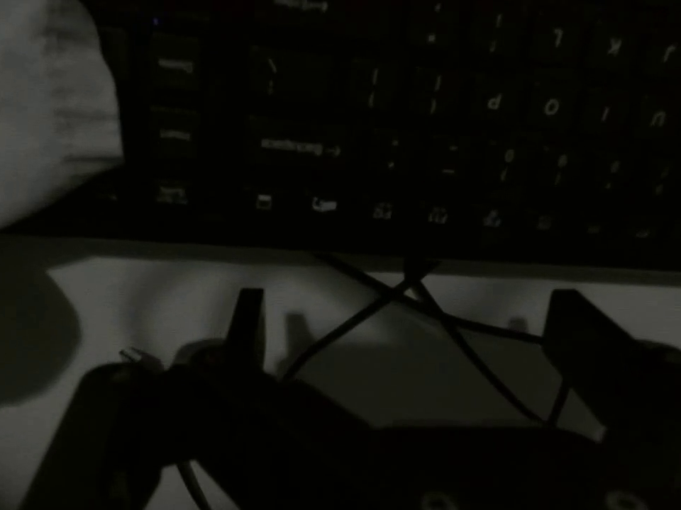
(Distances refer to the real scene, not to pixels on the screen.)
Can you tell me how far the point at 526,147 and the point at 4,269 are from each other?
0.185 metres

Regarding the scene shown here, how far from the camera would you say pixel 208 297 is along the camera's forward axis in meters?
0.200

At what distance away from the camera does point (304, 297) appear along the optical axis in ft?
0.680

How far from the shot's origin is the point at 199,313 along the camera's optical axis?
0.663 feet

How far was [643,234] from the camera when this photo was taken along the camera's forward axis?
19.5cm

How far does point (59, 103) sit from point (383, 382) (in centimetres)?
16.9

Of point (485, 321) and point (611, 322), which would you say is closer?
point (611, 322)

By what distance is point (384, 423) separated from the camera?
245mm

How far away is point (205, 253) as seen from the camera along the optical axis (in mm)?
192

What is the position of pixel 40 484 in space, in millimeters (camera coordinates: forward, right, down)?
(77, -46, 35)

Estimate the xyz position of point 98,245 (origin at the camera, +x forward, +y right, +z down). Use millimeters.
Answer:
(182, -87, -3)

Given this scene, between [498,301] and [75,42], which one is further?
[498,301]

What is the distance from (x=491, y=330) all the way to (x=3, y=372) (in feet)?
0.637

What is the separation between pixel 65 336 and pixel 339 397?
0.117m

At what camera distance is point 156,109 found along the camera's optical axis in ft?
0.468

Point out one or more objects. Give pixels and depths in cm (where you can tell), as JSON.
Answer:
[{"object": "keyboard", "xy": [342, 148], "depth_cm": 16.0}, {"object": "thin black cable", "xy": [342, 329]}]

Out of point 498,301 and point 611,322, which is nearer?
point 611,322

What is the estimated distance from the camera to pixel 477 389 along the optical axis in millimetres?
245
